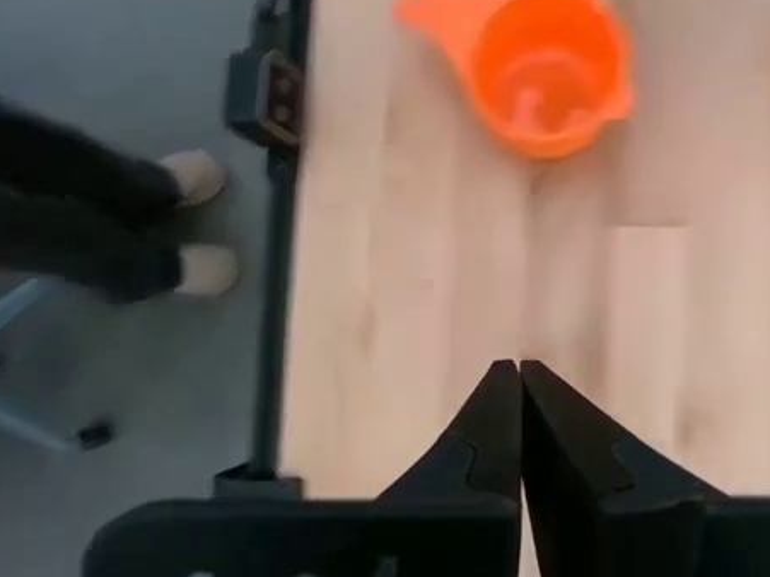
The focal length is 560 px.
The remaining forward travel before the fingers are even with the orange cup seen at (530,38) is 256 mm.
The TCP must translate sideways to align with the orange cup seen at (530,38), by 25 mm to the right.
